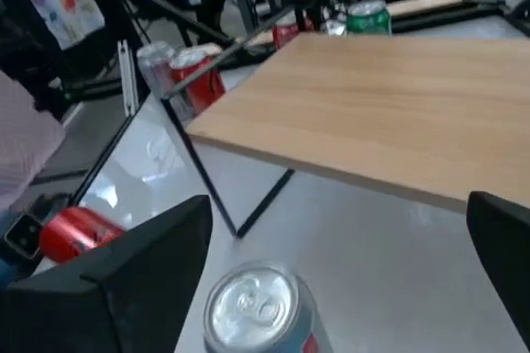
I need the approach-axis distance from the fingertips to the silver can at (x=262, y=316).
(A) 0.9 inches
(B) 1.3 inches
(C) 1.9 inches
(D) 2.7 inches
C

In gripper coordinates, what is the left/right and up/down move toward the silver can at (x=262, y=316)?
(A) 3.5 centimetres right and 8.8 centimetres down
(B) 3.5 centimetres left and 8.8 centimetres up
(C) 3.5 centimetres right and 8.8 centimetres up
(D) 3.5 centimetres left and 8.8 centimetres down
D

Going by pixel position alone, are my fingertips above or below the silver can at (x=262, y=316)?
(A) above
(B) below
A

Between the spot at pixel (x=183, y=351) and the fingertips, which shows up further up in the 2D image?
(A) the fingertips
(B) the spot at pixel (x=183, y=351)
A

